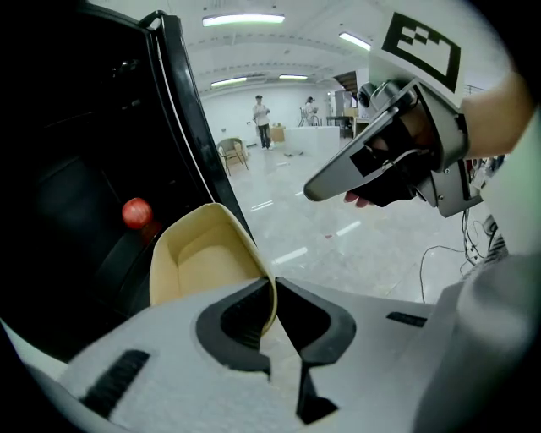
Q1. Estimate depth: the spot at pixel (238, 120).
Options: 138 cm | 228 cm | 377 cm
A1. 377 cm

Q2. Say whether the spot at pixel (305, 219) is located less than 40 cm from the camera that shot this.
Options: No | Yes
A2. No

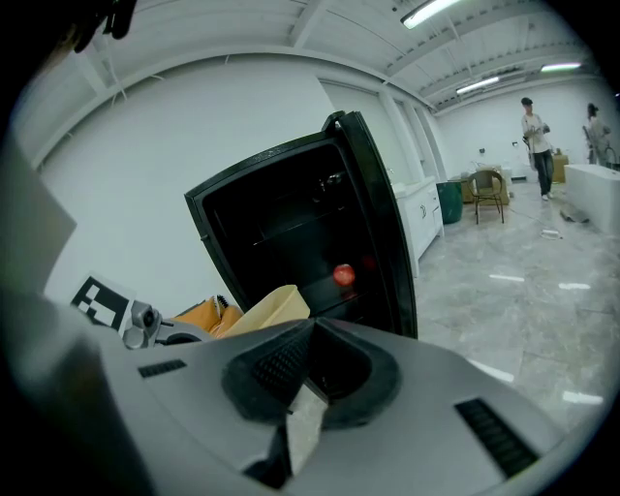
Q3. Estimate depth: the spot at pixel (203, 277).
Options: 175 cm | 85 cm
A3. 85 cm

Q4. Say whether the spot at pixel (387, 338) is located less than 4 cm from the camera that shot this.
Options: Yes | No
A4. No

